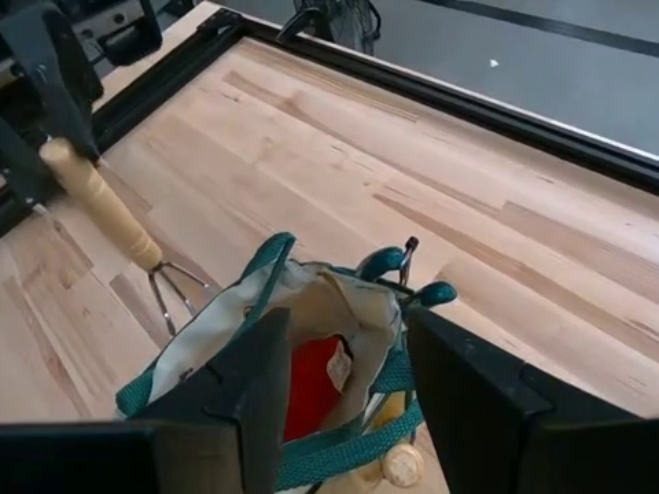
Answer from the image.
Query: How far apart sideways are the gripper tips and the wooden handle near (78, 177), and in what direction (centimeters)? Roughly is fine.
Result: 12 centimeters to the left
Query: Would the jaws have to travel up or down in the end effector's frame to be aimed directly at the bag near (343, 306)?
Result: down
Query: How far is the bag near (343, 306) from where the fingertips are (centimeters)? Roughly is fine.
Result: 16 centimeters
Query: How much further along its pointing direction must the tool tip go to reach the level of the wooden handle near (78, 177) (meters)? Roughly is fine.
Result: 0.11 meters
